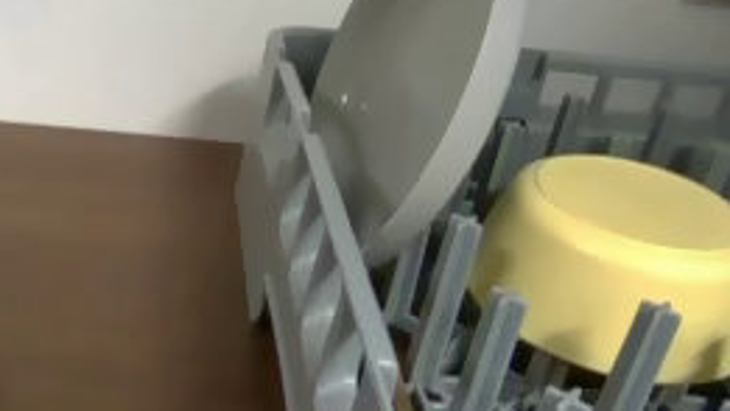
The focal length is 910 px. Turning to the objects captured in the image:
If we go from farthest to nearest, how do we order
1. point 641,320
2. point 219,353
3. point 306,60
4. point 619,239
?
point 306,60, point 219,353, point 619,239, point 641,320

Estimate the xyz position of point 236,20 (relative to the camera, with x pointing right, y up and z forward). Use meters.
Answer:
(-0.084, 0.119, 0.587)

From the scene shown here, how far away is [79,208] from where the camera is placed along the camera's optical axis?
505 millimetres

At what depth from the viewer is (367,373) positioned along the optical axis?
25.3 cm

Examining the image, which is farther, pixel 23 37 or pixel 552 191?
pixel 23 37

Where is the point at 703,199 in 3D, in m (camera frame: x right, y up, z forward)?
(0.135, 0.002, 0.413)

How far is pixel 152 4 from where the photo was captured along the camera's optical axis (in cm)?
57.1

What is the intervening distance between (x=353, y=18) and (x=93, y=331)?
8.62 inches

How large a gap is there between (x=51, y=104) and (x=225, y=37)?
0.125 metres

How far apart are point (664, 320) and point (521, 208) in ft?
0.270

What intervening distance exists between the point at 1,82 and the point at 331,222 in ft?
1.154

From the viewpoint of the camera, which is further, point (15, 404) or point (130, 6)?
point (130, 6)

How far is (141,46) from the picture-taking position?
1.910 feet

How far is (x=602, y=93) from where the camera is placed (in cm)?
56.6

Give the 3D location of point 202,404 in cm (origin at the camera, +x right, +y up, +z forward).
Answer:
(-6.9, -8.4, 37.6)

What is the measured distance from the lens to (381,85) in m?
0.465

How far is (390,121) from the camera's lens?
0.443 m

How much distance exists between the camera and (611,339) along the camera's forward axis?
1.205 feet

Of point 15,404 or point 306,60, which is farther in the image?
point 306,60

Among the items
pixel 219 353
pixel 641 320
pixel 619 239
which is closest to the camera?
pixel 641 320

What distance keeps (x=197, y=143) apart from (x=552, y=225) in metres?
0.307

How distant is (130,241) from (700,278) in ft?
0.897

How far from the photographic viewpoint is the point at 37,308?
0.411 meters
